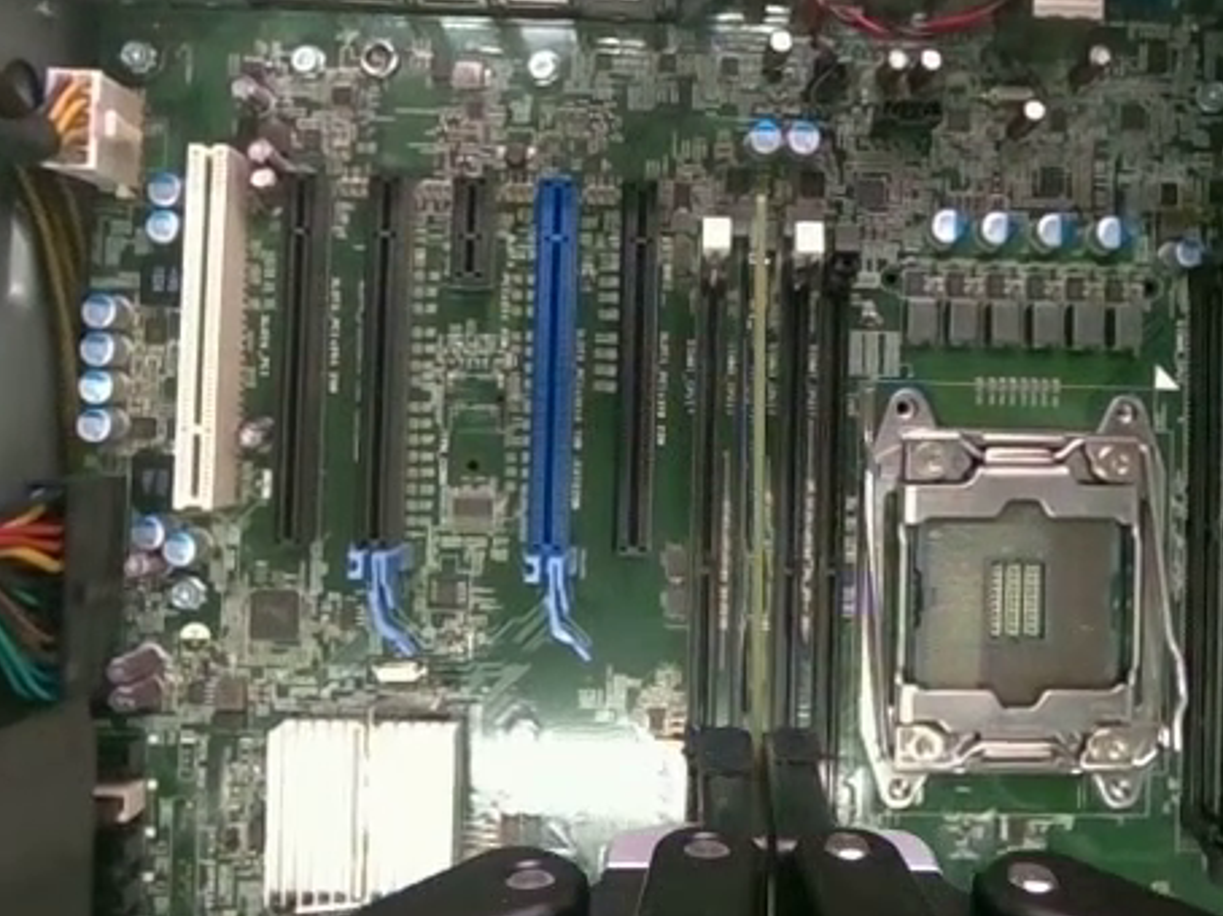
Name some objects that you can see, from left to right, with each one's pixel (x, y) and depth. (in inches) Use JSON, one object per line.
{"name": "multicolored wire bundle", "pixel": [68, 109], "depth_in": 9.2}
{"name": "white PCI slot", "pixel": [216, 176], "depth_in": 9.8}
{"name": "black RAM slot", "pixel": [305, 251], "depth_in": 10.0}
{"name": "silver heatsink", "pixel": [356, 812], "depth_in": 9.9}
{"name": "black PCIe slot", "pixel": [386, 284], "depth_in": 10.1}
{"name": "black RAM slot", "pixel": [472, 219], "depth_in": 10.2}
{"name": "blue PCIe slot", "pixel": [550, 559], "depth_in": 9.9}
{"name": "black PCIe slot", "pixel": [639, 265], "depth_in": 10.3}
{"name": "black PCIe slot", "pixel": [712, 292], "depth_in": 10.4}
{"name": "black PCIe slot", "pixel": [796, 295], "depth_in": 10.4}
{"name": "black PCIe slot", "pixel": [831, 429], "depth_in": 10.4}
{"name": "silver CPU socket", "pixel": [1016, 596], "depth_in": 10.3}

